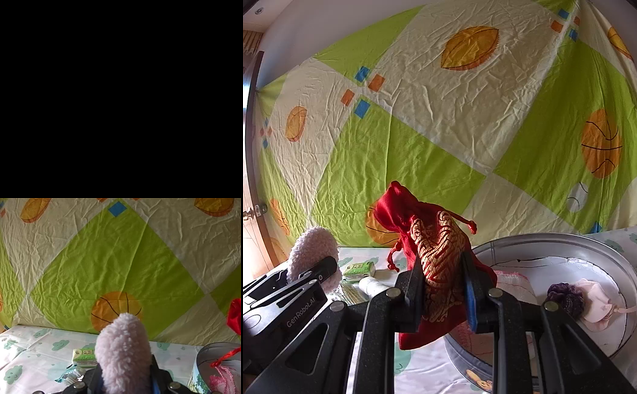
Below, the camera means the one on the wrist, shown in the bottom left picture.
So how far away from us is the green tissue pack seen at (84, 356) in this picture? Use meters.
0.289

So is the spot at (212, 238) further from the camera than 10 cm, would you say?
Yes

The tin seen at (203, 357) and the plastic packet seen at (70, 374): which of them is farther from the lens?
tin

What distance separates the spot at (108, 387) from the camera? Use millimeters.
73

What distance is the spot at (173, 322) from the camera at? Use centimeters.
39.1

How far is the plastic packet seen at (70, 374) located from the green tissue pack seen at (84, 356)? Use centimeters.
7.5

